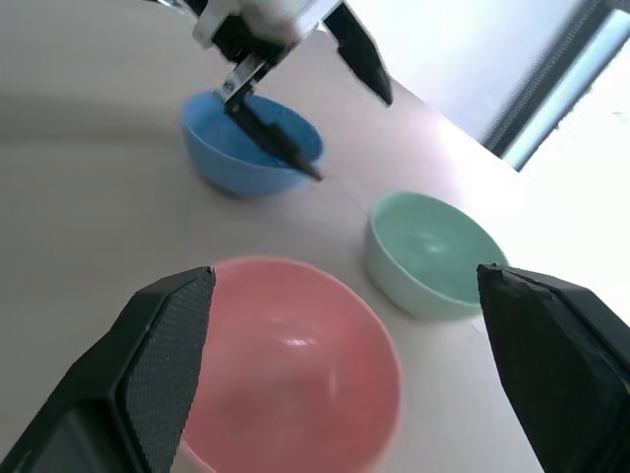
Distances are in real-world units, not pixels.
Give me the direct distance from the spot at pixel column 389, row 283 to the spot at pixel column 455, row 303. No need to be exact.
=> 2 in
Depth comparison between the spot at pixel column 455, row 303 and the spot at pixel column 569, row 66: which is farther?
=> the spot at pixel column 569, row 66
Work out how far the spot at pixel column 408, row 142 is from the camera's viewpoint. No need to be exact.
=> 23 in
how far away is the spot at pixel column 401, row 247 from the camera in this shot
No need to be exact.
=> 15 in
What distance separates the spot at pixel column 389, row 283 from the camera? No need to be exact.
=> 12 in
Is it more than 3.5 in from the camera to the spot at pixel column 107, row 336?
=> nope
